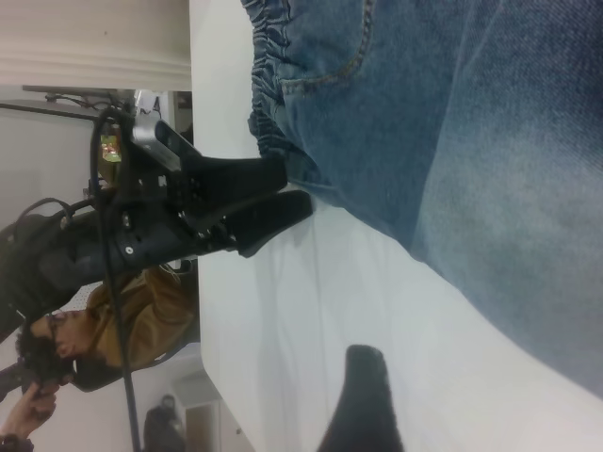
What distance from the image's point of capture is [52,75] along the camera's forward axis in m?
0.84

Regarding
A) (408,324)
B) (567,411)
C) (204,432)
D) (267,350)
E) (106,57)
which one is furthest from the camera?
(204,432)

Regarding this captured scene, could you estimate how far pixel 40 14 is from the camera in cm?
80.2

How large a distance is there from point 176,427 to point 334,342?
295.7cm

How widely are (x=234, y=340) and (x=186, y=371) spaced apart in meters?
2.61

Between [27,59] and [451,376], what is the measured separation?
0.75 meters

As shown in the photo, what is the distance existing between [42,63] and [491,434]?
2.554 ft

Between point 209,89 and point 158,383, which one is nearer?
point 209,89

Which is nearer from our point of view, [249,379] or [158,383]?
[249,379]

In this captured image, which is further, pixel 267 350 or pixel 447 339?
pixel 267 350

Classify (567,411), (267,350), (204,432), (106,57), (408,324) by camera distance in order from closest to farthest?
(567,411) → (408,324) → (267,350) → (106,57) → (204,432)

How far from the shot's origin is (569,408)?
0.846 feet

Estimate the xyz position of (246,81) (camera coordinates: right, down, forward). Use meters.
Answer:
(-0.055, -0.164, 0.630)

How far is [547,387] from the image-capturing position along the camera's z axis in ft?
0.88

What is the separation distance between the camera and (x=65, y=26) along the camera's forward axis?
0.82 m

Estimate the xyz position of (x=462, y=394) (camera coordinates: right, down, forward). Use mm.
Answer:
(93, 91, 323)

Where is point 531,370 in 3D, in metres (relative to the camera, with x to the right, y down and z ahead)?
(0.112, 0.067, 0.275)

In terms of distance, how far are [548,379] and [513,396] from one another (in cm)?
2.6

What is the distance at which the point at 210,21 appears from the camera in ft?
2.42

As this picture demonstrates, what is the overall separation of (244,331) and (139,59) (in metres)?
0.46

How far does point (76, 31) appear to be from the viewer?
0.83 m

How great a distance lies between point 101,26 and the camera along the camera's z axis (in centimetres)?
84.2

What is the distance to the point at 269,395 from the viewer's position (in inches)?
24.40
